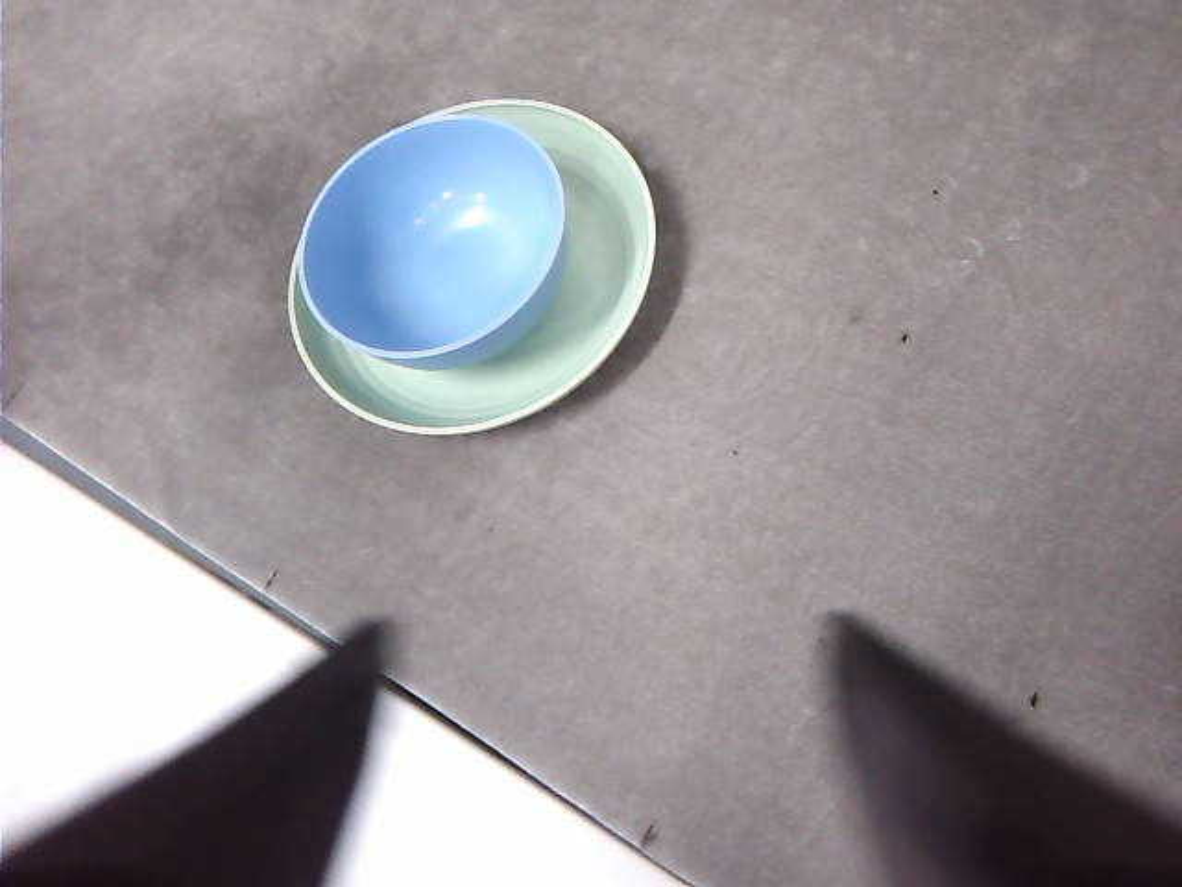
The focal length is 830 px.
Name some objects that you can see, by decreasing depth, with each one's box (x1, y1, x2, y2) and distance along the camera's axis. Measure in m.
- blue bowl: [299, 116, 565, 370], 0.451 m
- light green plate: [288, 100, 656, 434], 0.442 m

